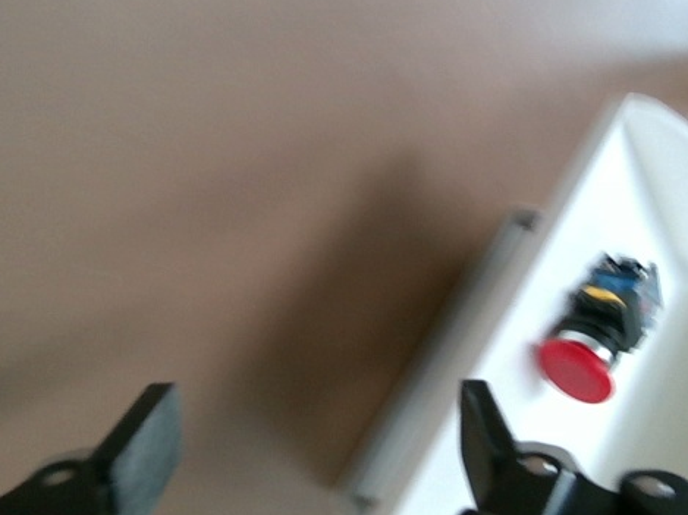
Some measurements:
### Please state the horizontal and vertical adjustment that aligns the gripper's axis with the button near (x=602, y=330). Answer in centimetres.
13.5 centimeters to the right, 2.2 centimeters down

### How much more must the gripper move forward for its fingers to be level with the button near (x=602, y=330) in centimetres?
12.2 centimeters

